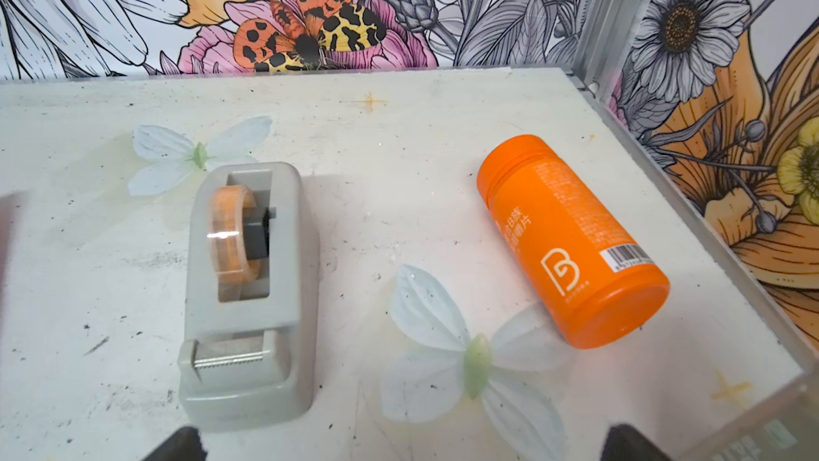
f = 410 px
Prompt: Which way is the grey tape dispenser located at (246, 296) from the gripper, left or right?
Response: Left

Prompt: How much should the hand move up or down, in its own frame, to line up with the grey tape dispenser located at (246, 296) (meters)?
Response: 0.026 m down

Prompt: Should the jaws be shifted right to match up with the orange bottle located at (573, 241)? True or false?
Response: True

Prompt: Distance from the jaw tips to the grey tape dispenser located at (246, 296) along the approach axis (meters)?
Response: 0.089 m

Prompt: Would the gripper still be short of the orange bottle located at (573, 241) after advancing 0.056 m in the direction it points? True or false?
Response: True

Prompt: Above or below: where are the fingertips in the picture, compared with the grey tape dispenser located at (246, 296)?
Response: Below

